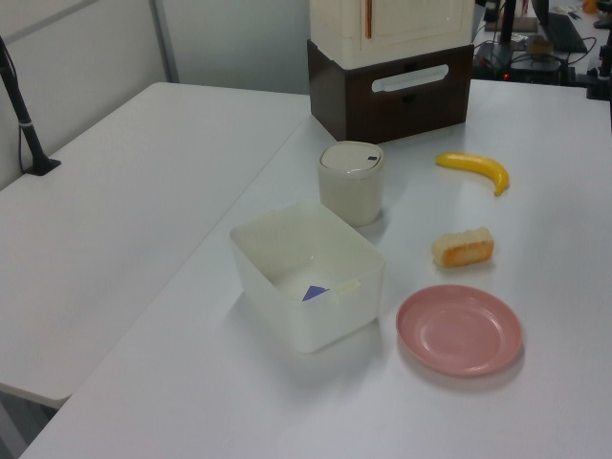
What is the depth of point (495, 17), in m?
1.05
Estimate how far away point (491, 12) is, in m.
1.04
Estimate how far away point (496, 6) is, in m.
1.03
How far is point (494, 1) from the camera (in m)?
1.02
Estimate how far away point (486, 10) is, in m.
1.04
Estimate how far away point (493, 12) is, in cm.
104.0
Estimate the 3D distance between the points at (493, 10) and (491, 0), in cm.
2.1
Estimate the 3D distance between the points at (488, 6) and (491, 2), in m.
0.009
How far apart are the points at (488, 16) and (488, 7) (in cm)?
1.7
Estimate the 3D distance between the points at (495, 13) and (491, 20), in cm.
1.4
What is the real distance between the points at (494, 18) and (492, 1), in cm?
3.3
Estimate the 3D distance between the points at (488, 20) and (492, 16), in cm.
1.1
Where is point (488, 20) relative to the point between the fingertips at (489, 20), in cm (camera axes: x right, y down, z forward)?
-0.4, 0.2, -0.6
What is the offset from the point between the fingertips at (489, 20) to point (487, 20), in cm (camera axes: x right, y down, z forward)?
-0.5, 0.2, -0.5
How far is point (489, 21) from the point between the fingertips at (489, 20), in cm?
0.8
